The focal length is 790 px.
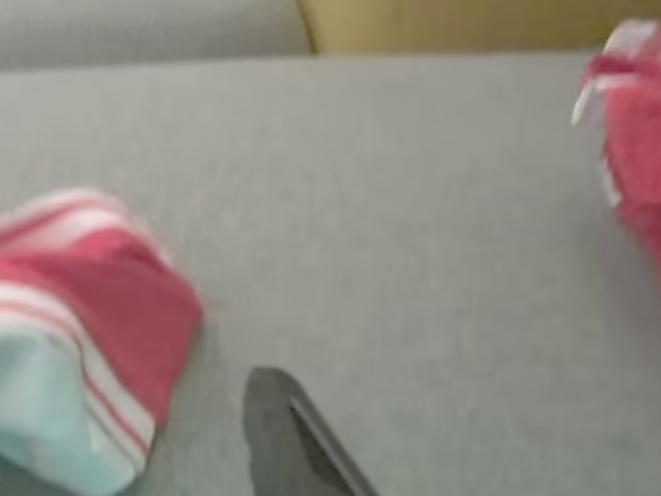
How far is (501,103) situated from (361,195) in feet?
0.395

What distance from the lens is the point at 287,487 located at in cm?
8.8

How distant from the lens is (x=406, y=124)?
392 mm

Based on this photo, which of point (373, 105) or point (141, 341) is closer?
point (141, 341)

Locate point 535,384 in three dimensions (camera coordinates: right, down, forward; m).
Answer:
(0.058, 0.041, 0.262)

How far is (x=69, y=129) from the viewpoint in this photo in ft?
1.186

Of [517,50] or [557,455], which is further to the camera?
[517,50]

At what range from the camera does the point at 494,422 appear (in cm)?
24.7

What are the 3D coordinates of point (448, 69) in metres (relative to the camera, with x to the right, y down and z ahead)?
(0.057, -0.092, 0.463)

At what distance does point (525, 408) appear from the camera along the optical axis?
0.253 m

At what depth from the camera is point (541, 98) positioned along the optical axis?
433 mm

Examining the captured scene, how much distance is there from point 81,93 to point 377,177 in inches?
6.35

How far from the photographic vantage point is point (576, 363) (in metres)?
0.272

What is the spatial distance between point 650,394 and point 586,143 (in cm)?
15.3

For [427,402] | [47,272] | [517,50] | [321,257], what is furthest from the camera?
[517,50]

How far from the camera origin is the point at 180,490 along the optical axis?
8.27 inches

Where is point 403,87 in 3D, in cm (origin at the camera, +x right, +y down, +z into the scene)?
(3.3, -7.8, 43.2)

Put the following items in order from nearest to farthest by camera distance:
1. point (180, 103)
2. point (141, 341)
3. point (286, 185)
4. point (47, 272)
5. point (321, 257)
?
point (47, 272) < point (141, 341) < point (321, 257) < point (286, 185) < point (180, 103)

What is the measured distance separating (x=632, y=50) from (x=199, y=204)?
0.504ft

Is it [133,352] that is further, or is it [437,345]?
[437,345]

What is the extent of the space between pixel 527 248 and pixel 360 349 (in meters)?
0.086

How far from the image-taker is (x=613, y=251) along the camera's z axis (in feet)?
1.064

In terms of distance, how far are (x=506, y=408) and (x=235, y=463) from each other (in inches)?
3.20
